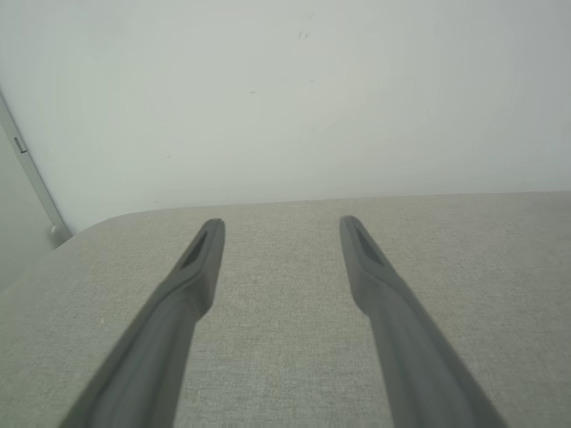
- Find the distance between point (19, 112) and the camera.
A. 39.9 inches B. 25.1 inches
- B
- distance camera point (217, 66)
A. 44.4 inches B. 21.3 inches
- B
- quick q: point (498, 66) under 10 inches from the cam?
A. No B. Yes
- A
